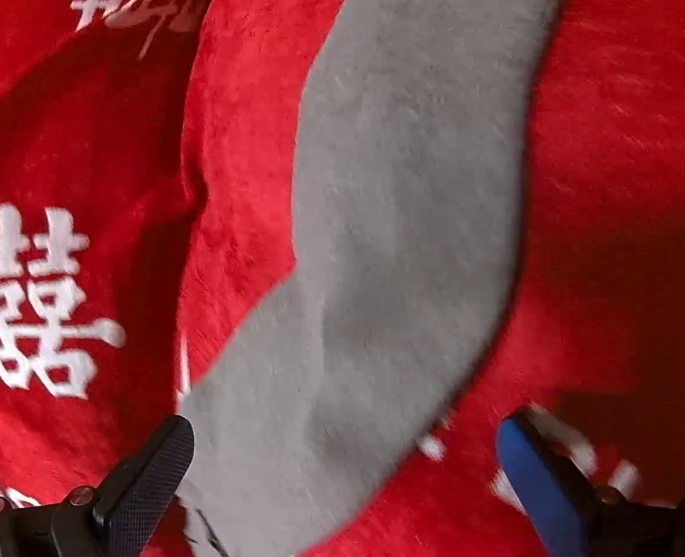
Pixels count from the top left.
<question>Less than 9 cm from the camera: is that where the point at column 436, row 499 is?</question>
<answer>no</answer>
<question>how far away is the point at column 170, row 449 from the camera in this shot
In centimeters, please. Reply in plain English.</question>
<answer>Roughly 8.8 cm.</answer>
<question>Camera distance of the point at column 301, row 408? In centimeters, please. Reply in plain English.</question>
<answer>16.4 cm.</answer>
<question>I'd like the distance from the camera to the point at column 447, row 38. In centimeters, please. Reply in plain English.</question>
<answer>Roughly 9.4 cm from the viewpoint.</answer>
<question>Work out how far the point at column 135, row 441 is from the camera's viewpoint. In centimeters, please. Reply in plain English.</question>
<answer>Close to 33.2 cm.</answer>
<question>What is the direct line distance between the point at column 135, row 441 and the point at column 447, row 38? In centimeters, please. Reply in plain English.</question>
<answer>My estimate is 44.1 cm.</answer>
